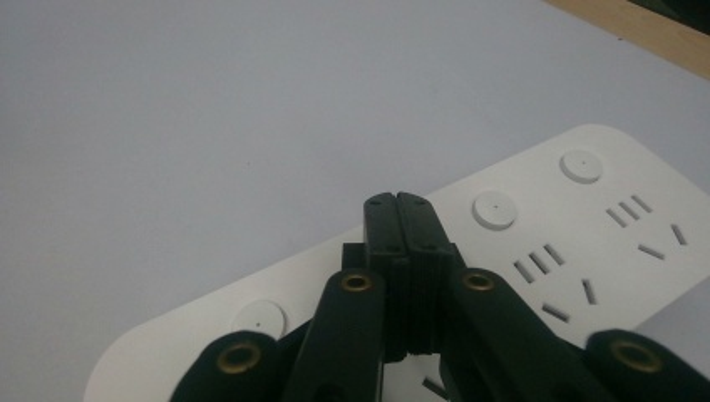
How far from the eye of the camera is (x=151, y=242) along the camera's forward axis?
15.6 cm

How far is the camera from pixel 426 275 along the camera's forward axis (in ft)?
0.242

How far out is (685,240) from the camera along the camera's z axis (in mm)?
121

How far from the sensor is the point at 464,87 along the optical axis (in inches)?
8.50

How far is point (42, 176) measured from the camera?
17.6 centimetres

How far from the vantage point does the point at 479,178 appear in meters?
0.136

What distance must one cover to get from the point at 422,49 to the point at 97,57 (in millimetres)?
210

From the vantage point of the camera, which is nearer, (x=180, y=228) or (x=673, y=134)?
(x=180, y=228)

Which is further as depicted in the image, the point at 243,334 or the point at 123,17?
the point at 123,17

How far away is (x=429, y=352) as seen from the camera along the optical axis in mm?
77

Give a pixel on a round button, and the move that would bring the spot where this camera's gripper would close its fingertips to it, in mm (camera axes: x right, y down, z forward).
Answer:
(496,208), offset (40, -4, 14)

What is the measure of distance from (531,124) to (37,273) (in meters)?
0.243

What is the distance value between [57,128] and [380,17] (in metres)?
0.212

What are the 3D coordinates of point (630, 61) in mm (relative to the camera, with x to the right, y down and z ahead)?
(176, -89, 231)

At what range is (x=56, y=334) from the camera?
134 millimetres

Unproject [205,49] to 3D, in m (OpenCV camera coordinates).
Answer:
(-0.098, -0.099, 0.237)

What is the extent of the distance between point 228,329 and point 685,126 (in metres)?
0.248

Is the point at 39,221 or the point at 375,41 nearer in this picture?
the point at 39,221
